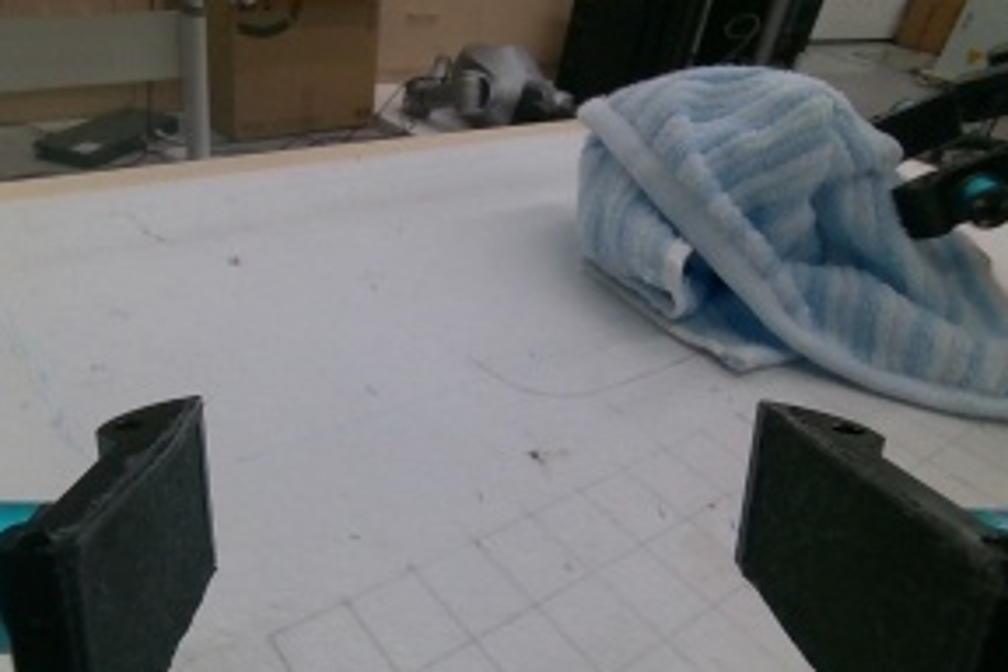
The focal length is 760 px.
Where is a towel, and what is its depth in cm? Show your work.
Location: (796, 253)
Endpoints: (578, 187), (987, 265)
Size in pixels = √((987 − 578)² + (265 − 187)²) = 416 px
Actual size ≈ 16.2 cm
Distance = focal length × actual size ÷ size in pixels = 760 × 16.2 ÷ 416 = 29.6 cm
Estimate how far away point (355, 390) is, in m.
0.247
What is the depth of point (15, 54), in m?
1.682
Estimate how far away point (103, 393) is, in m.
0.232
